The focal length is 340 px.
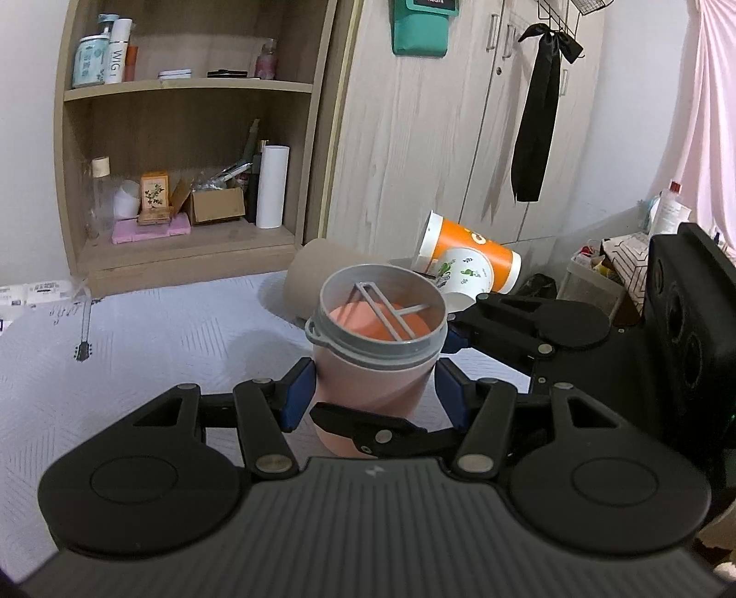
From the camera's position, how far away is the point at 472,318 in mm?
188

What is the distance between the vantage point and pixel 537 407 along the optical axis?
0.288 feet

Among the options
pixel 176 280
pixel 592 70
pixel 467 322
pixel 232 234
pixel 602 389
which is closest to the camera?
pixel 602 389

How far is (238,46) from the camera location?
0.64 metres

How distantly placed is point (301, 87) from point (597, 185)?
1.22 meters

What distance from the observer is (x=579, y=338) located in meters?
0.14

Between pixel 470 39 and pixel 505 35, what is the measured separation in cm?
13.7

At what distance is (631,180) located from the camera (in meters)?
1.02

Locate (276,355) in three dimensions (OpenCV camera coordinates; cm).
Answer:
(-7.9, 6.0, 27.1)

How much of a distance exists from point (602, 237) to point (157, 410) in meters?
1.50

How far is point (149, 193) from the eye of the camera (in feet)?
2.06

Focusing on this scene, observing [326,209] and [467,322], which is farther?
[326,209]

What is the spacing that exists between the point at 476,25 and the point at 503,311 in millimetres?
740

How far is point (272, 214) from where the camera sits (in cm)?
71.2

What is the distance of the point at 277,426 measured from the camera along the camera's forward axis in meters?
0.07

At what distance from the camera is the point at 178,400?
8.1 centimetres

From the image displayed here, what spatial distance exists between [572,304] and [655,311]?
5.8 cm

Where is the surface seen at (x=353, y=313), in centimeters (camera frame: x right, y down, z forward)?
(-0.8, 1.4, 15.6)

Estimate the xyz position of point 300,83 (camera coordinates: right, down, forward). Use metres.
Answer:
(-0.133, -0.366, 0.546)

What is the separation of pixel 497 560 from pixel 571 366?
12.4 cm

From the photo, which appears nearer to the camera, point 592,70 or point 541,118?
point 541,118

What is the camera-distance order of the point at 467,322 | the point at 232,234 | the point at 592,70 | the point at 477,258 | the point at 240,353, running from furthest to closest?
the point at 592,70, the point at 232,234, the point at 477,258, the point at 240,353, the point at 467,322

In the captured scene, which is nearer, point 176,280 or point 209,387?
point 209,387
